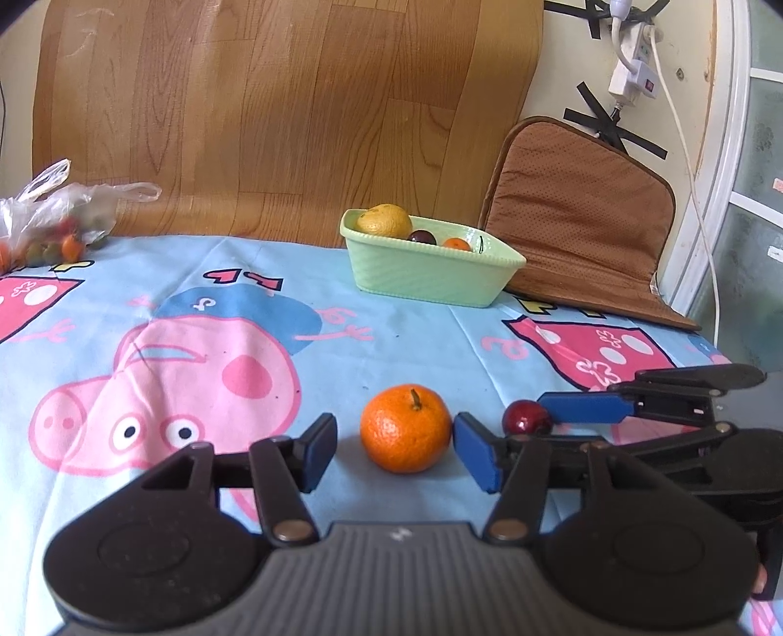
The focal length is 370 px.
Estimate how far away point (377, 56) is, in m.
0.339
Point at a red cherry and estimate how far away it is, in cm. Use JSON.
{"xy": [526, 416], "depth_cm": 17.9}
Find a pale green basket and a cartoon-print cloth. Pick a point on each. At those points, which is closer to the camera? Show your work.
Pale green basket: pixel (398, 268), depth ≈ 30.5 cm
Cartoon-print cloth: pixel (167, 343), depth ≈ 20.0 cm
Comparison: 20.0 < 30.5
Closer: cartoon-print cloth
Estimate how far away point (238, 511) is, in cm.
12.2
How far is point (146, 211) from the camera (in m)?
0.380
